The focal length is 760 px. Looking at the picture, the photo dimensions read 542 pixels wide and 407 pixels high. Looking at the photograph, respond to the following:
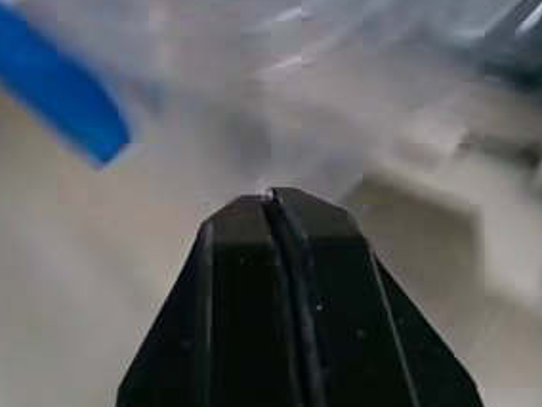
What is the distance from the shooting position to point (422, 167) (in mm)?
142

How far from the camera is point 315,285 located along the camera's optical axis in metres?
0.07

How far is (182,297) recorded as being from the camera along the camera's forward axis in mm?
71

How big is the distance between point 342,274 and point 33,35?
0.08m

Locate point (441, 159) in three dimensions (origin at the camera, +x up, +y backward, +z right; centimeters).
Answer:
(0.8, -14.1, 3.1)

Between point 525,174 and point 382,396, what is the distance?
0.09 meters

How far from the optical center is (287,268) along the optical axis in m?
0.07

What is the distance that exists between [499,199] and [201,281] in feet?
0.27

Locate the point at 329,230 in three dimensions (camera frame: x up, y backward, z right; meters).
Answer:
(-0.003, -0.078, 0.006)

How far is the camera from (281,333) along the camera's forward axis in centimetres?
6.5

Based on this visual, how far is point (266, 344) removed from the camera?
64 millimetres

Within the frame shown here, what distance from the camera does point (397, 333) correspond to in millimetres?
67

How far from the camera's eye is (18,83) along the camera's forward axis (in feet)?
0.40

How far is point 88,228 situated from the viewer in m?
0.17

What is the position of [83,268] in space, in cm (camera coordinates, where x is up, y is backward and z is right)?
(-1.4, -16.6, -4.2)
